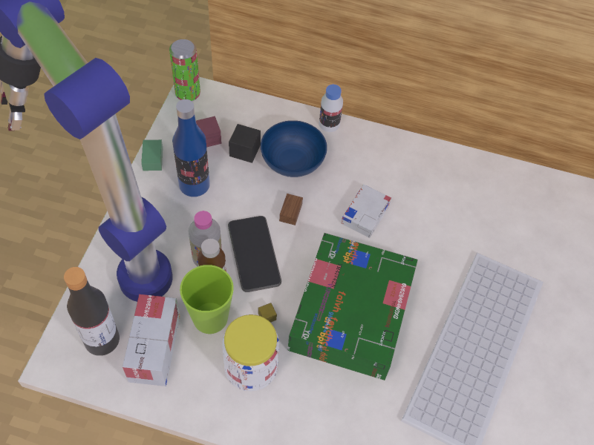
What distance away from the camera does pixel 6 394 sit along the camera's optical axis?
2.049 meters

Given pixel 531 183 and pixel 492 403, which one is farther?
pixel 531 183

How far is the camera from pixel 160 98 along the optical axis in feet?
8.617

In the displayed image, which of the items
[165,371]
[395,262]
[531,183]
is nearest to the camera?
[165,371]

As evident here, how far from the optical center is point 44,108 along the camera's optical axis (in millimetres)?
2579

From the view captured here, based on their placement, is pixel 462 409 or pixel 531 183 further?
pixel 531 183

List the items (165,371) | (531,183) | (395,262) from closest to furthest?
(165,371)
(395,262)
(531,183)

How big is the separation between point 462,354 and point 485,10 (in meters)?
0.696

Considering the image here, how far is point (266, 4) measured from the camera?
167.9 cm

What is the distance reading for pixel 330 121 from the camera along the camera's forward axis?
5.035 ft

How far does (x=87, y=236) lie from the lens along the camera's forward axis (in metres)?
2.321

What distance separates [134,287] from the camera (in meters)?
1.316

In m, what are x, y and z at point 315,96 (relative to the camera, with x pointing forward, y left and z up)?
(1.880, -0.045, 0.314)

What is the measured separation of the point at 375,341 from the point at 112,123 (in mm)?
555

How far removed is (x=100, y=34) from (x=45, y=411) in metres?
1.409

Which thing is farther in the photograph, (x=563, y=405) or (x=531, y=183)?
(x=531, y=183)

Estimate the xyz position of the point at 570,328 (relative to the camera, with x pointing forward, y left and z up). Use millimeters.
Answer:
(1350, -487, -190)

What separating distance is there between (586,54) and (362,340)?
77.5cm

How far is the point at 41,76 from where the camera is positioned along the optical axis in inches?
104.57

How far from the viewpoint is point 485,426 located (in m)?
1.234

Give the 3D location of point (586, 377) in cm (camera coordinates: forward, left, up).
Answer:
(130.2, -49.6, -26.7)

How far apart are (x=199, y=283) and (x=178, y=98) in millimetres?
477

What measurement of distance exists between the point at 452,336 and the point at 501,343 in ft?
0.279
